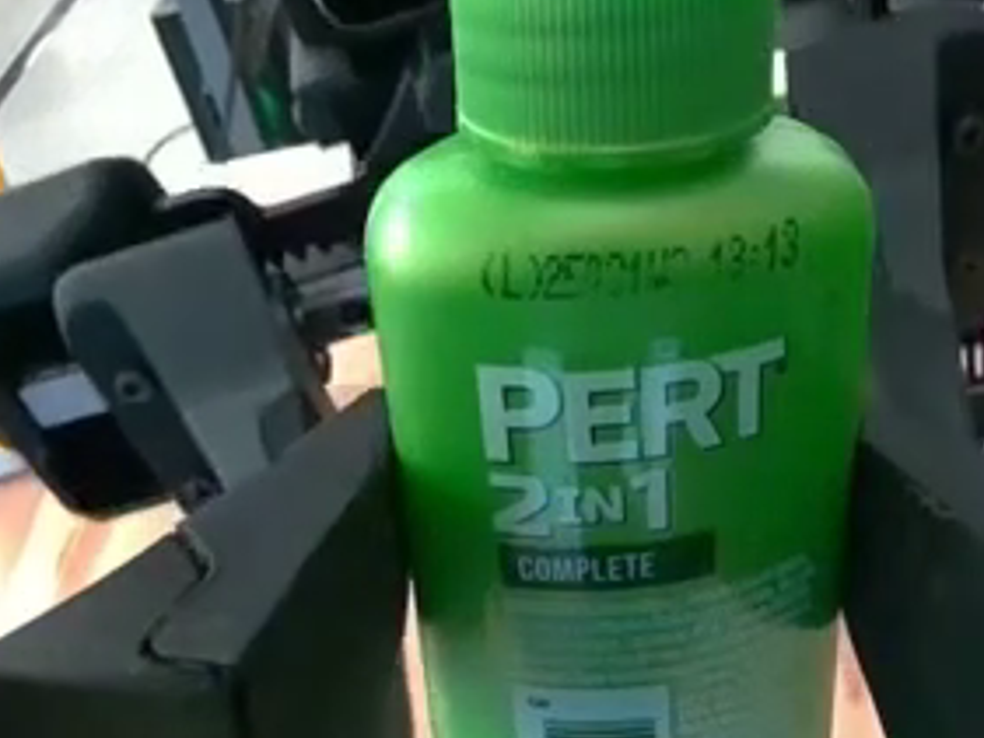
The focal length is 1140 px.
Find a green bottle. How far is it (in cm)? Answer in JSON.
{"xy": [614, 369], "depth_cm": 8.1}
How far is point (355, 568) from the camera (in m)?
0.081
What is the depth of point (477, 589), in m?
0.092
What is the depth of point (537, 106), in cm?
7.9
